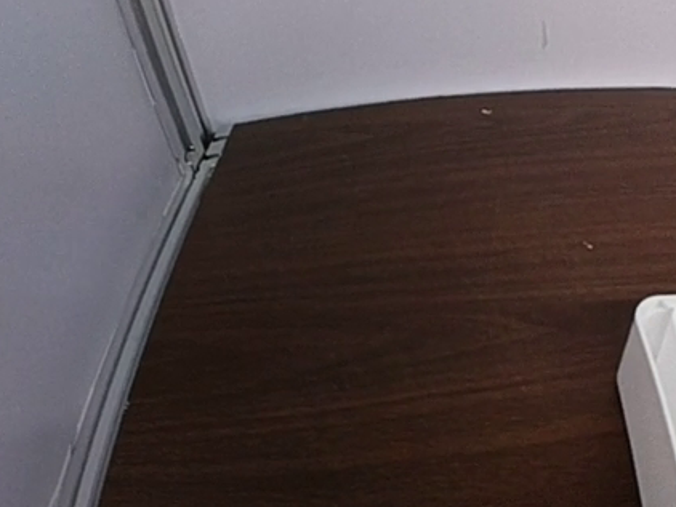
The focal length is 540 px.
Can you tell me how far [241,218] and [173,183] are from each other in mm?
149

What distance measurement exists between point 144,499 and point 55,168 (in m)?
0.205

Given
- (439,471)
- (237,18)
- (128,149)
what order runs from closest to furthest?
(439,471) → (128,149) → (237,18)

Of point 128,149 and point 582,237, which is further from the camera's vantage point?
point 128,149

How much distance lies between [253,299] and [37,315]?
12.5cm

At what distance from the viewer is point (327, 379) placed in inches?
9.03

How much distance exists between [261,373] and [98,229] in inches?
6.99

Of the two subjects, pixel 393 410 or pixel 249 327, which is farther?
pixel 249 327

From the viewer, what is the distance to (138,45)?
39.8 cm

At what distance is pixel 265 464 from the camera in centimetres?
20.4

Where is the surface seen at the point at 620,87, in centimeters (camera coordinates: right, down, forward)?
(24.2, -15.1, 41.1)

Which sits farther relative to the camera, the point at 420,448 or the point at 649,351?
the point at 420,448

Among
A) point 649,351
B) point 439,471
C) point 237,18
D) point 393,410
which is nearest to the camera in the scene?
point 649,351

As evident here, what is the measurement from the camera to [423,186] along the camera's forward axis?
0.321 metres

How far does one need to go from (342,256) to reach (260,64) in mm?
233

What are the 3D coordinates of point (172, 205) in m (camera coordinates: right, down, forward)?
(-0.132, -0.039, 0.416)

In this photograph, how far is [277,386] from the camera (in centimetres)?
23.3

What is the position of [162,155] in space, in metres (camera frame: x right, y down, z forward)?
(-0.147, -0.082, 0.432)

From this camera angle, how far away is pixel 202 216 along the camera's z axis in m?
0.346

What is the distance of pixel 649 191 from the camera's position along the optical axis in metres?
0.282

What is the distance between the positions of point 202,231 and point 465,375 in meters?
0.193

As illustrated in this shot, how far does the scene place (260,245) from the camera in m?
0.310

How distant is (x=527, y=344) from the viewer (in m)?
0.221
